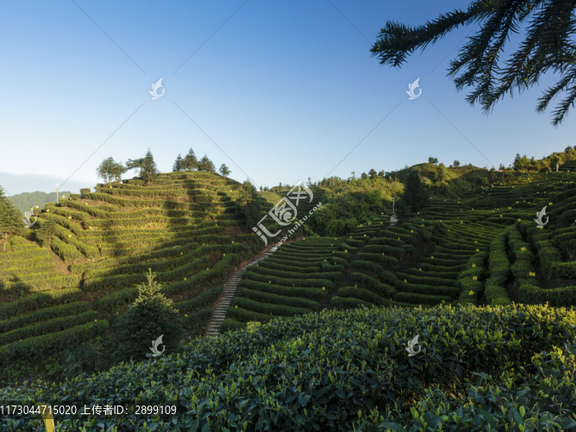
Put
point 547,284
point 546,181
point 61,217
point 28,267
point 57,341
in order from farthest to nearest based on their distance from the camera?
point 546,181, point 61,217, point 28,267, point 57,341, point 547,284

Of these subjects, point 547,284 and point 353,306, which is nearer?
point 547,284

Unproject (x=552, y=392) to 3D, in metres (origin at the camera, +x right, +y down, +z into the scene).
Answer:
(2.44, 1.63, 2.45)

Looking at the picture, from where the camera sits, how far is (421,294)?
51.3ft

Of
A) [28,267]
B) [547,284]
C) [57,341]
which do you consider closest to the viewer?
[547,284]

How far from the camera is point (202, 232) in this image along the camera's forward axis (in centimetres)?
2583

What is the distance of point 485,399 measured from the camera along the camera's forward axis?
2493 millimetres

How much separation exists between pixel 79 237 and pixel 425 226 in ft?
99.4

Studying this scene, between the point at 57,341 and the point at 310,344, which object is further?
the point at 57,341

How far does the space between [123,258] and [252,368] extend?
69.7 ft

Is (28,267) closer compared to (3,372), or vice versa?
(3,372)

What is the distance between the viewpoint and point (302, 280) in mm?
18499

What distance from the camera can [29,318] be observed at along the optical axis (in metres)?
14.8

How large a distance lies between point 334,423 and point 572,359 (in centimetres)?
268

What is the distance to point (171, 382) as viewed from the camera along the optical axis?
13.3 ft

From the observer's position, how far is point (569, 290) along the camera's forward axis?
930 centimetres

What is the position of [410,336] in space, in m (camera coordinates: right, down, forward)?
(1.92, 1.90, 4.16)

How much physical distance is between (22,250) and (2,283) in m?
5.76

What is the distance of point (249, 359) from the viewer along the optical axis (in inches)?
186

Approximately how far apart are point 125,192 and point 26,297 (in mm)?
17512

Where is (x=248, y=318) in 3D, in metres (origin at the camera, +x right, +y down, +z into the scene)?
(-2.38, 6.25, 15.98)

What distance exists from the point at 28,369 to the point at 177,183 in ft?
82.9

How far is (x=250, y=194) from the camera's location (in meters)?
30.1
